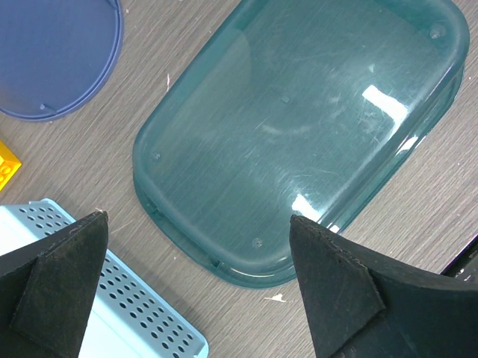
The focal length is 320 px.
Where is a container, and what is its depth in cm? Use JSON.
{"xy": [311, 93], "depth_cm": 28.0}
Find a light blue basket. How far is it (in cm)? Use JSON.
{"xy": [136, 328], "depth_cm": 31.7}
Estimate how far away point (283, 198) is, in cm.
28.1
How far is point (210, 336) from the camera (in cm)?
37.3
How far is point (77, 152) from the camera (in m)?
0.434
